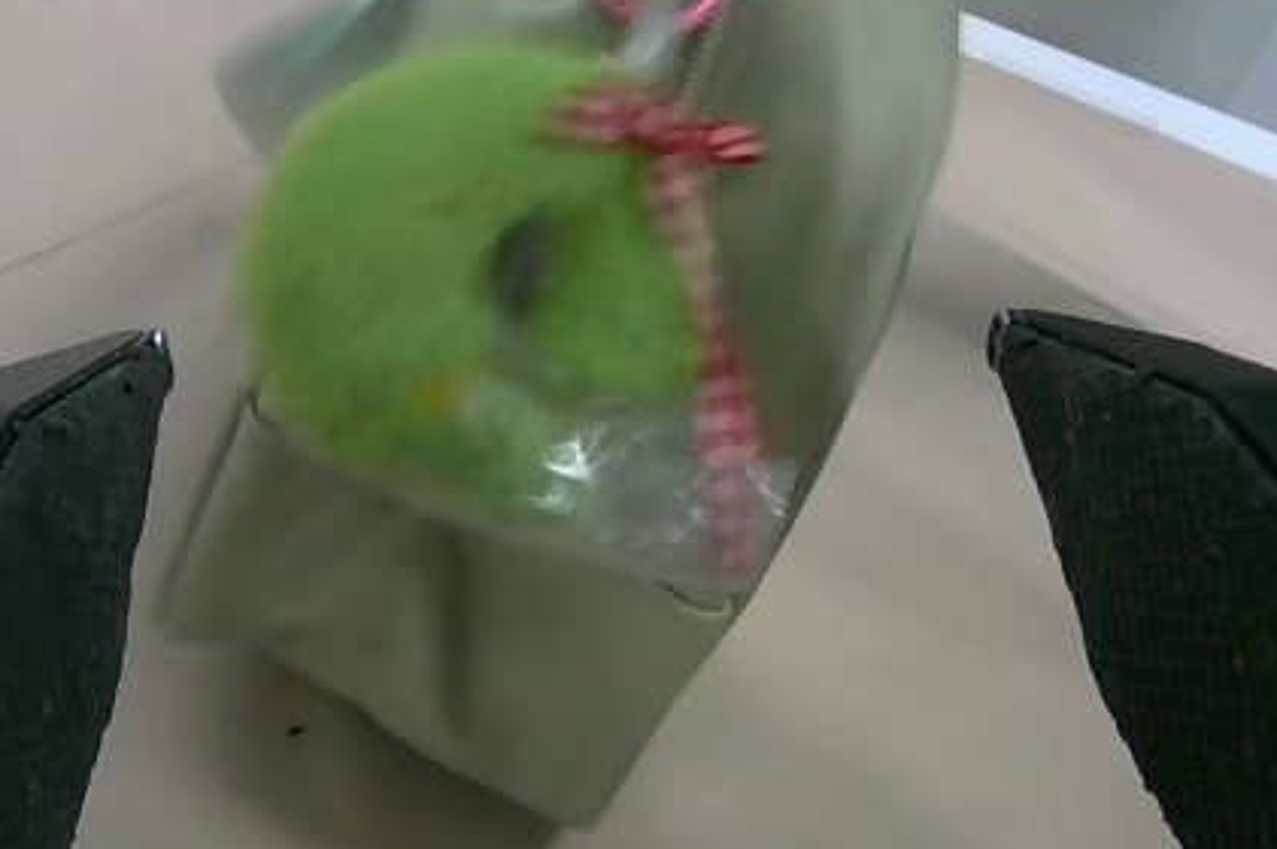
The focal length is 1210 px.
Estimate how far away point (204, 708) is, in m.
0.22
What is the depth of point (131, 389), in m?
0.10
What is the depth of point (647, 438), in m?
0.15
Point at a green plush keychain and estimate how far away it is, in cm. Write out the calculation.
Position in the image: (450, 271)
Endpoints: (244, 265), (706, 222)
Apparent span = √((706 − 244)² + (265 − 222)²) = 464 px
Actual span ≈ 5.6 cm
Distance from the camera = focal length × actual span / apparent span = 1210 × 5.6 / 464 = 14.6 cm
